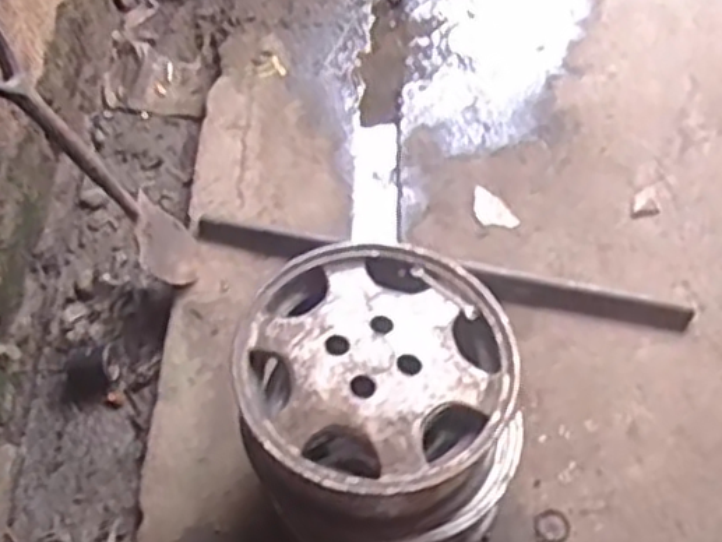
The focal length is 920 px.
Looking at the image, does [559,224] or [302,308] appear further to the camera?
[559,224]

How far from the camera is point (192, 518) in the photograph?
1.428 meters

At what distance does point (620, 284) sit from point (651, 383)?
0.197 meters

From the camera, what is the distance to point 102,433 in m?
1.565

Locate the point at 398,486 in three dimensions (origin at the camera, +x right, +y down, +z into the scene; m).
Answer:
(0.046, 0.269, 1.163)

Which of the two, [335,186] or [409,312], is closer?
[409,312]

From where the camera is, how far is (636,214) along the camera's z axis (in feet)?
5.930

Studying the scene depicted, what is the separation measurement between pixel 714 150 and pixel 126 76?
4.021 feet

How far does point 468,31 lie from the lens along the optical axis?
2074 millimetres

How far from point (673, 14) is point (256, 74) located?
930 mm

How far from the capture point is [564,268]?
5.728ft

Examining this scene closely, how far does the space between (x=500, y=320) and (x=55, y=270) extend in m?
0.867

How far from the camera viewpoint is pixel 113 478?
4.920 ft

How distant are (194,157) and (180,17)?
1.354 feet

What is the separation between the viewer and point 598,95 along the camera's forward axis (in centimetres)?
198.3

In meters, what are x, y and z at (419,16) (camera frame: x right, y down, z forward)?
(0.128, -0.571, 2.096)

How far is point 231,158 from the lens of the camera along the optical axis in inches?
72.81

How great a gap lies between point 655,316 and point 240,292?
72.8 centimetres

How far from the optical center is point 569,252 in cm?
176.6

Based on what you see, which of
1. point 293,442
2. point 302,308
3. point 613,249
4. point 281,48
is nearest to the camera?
point 293,442

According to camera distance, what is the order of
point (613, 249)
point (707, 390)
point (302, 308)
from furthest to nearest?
point (613, 249)
point (707, 390)
point (302, 308)

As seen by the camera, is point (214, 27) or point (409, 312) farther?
point (214, 27)

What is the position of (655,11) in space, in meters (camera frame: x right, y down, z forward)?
(0.644, -0.571, 2.122)
